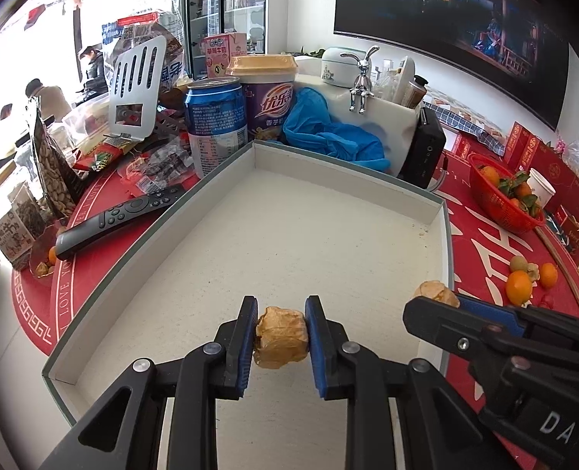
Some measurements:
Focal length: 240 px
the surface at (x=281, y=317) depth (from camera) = 0.101 m
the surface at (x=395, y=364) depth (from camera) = 0.070 m
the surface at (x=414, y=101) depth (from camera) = 0.210 m
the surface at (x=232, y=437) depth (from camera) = 0.091 m
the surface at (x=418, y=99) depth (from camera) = 0.209 m
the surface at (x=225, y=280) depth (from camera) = 0.163 m
